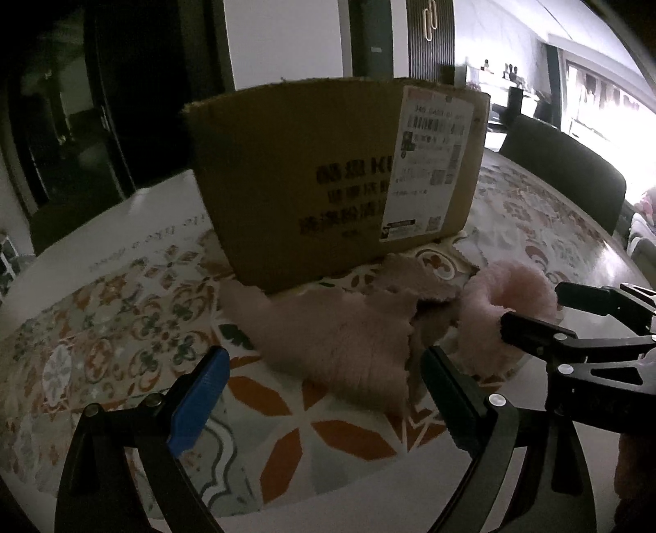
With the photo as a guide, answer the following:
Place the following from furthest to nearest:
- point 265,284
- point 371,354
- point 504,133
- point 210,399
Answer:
1. point 504,133
2. point 265,284
3. point 371,354
4. point 210,399

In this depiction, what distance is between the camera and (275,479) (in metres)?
0.11

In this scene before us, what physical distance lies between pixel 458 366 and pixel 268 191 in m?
0.17

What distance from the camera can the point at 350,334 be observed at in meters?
0.16

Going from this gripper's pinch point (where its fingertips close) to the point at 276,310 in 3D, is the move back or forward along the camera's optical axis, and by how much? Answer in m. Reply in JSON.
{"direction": "forward", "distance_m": 0.045}

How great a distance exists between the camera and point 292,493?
0.10 m

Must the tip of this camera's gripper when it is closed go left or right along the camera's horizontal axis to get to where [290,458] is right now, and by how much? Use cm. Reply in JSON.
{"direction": "left", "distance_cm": 2.0}

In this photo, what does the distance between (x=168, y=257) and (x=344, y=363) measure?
0.779ft

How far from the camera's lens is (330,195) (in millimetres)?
158

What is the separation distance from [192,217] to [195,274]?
0.13 m

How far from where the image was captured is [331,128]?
0.13 m

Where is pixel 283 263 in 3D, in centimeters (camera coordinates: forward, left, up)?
(18.4, 3.1, 1.2)

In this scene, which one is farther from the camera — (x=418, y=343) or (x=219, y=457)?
(x=418, y=343)

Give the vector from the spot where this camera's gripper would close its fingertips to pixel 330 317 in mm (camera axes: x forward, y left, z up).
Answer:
(35, -4, 9)

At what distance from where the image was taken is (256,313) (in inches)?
6.82

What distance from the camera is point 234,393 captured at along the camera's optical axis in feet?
0.49

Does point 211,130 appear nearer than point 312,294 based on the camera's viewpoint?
Yes

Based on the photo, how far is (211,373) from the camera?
0.09 metres

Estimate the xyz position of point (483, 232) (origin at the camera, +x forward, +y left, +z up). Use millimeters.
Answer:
(230, -170, 50)

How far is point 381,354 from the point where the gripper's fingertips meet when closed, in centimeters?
4.2

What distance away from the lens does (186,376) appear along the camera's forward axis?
0.269ft

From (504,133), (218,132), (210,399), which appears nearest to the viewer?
(210,399)

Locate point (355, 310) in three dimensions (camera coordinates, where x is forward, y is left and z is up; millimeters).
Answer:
(166, -20, -21)

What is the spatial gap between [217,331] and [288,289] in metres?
0.07

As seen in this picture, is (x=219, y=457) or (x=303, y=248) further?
(x=303, y=248)

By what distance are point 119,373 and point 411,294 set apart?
251 millimetres

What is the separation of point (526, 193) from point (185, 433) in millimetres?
523
